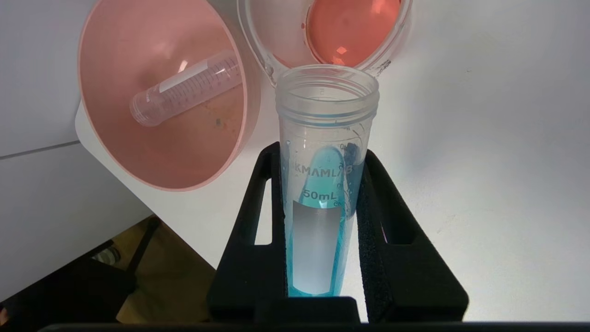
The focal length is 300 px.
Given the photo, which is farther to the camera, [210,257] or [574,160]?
[210,257]

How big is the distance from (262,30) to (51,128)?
27.3 centimetres

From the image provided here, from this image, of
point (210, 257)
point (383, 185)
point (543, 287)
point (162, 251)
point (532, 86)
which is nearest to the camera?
point (383, 185)

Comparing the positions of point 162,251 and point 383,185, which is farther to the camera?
point 162,251

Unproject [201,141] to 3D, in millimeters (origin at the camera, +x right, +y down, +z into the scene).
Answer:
(-86, -21, 282)

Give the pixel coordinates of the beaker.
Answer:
[295, 41]

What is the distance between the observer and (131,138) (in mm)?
258

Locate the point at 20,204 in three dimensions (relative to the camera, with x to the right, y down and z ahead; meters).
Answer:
(-0.349, 0.053, 0.378)

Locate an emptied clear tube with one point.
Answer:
(185,92)

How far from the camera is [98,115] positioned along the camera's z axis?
0.24 meters

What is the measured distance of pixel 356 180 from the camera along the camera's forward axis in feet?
0.35

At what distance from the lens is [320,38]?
236mm

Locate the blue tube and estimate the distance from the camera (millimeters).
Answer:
(320,184), 104 millimeters

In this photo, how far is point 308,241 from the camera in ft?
0.38

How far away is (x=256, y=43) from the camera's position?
260 mm

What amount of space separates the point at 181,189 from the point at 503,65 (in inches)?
9.76

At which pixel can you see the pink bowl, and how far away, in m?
(115,157), 0.243 m

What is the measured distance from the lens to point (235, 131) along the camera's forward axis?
273mm

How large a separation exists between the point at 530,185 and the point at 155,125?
310 mm

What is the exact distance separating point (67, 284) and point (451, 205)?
1.16m

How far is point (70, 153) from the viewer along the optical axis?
0.39m
